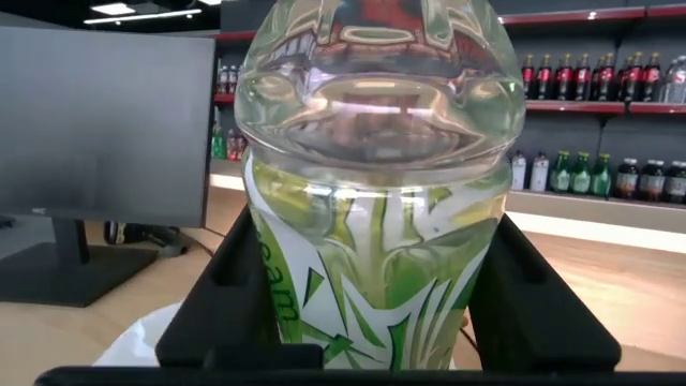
> Distance of the spot at (x=189, y=271) from camera < 26 centimeters? Answer in JSON.
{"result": false}
> Relative to the camera, is the spot at (x=130, y=258) nearer than the spot at (x=230, y=82)? Answer in JSON.
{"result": true}
> How much farther off is the spot at (x=639, y=58) than the spot at (x=94, y=283) in cm? Answer in JSON.
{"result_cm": 97.5}
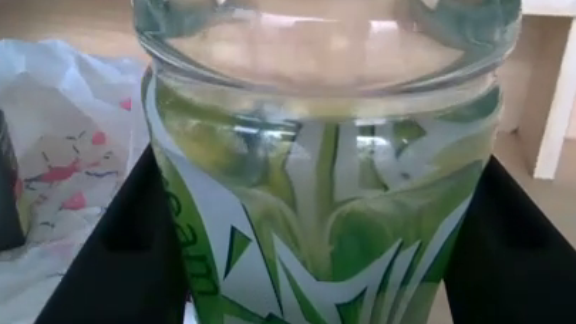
> Distance of the spot at (x=24, y=154) from camera < 90 centimeters? Answer in JSON.
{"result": true}
> Relative to the camera, is the spot at (x=51, y=115) nearer than the spot at (x=120, y=17)? Answer in JSON.
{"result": true}
